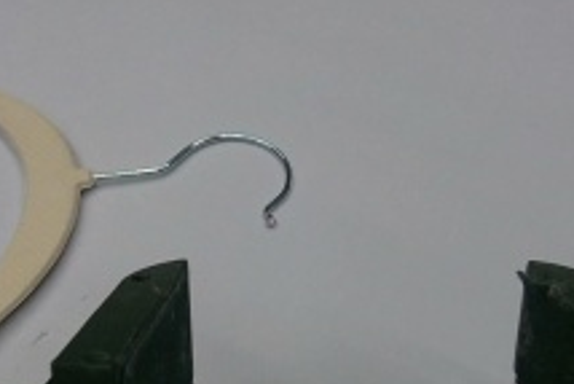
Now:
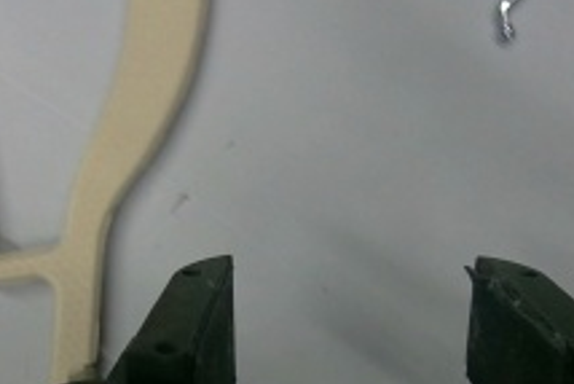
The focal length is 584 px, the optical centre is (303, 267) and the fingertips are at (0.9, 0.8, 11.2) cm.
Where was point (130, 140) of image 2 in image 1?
[7, 295]
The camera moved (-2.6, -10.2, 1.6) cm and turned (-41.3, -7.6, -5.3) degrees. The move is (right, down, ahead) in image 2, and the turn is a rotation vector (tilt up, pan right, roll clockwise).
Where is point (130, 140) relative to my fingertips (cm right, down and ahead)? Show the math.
Same point in image 1: (7, 295)
Lens distortion: small
With the camera's turn undone = (7, 295) rotated by (41.3, 7.6, 5.3) degrees = (54, -218)
Disparity in y = -218 - 140 = -358 px
Pixels from centre = -218 - 267 = -485 px
Depth = (focal length · move down - pixels from centre · move ahead) / disparity = (584 · (-10.2) - (-485) · 1.6) / (-358) = (-5956.8 - (-776)) / (-358) = -5180.8 / (-358) = 14.5 cm
Right of the camera = (x - centre x) · depth / focal length = (130 - 303) · 14.5 / 584 = -4.3 cm
Down from the camera = (y - centre y) · depth / focal length = (140 - 267) · 14.5 / 584 = -3.2 cm
Offset = (right, down, depth) - fingertips = (-4.3, -3.2, 14.5) - (0.9, 0.8, 11.2) = (-5.2, -4.0, 3.3) cm
Would closing now pinch that exact spot? no
